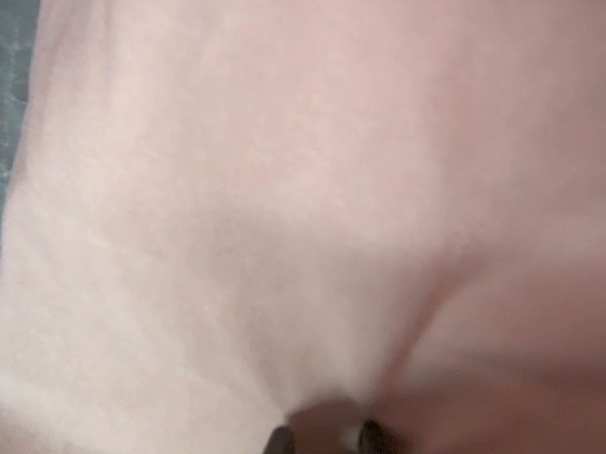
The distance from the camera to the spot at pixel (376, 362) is 9cm.
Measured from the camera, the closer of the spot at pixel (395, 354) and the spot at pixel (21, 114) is the spot at pixel (395, 354).
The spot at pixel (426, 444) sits 9cm from the camera.
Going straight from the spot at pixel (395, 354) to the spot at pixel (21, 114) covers 13cm.
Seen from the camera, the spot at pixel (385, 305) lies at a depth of 9cm.
